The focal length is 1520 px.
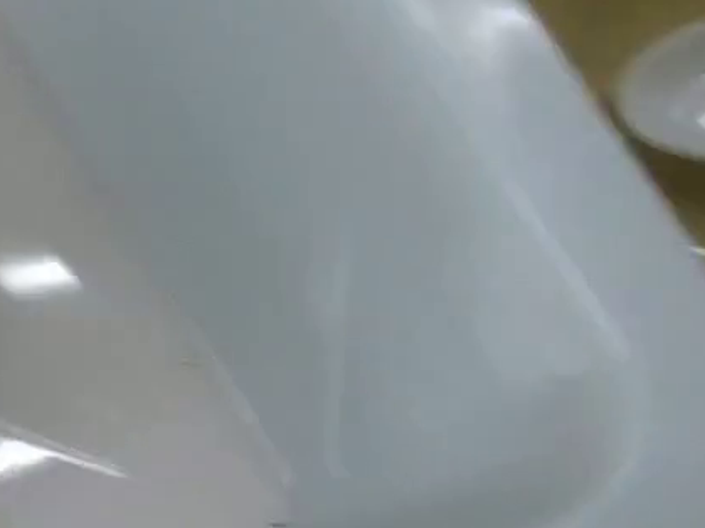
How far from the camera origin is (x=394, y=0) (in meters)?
0.268

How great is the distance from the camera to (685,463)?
22.0 cm

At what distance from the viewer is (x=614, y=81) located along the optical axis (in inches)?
15.86

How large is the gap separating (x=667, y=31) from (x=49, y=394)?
187 millimetres

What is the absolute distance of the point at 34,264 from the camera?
365 millimetres

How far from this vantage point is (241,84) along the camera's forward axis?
0.317 m

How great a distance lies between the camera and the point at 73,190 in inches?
14.78

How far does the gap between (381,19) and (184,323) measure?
0.394ft

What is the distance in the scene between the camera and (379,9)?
0.891 feet

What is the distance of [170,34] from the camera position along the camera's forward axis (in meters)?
0.333

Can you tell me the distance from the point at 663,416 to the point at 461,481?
76 millimetres

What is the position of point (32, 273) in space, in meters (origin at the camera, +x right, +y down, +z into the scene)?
(-0.077, 0.002, 0.364)

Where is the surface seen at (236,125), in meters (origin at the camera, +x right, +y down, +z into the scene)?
(-0.025, -0.029, 0.323)

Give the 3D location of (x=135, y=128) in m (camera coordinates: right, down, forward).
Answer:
(-0.051, -0.032, 0.358)

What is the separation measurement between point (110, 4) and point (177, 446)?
0.104 meters

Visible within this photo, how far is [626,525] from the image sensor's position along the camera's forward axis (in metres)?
0.215
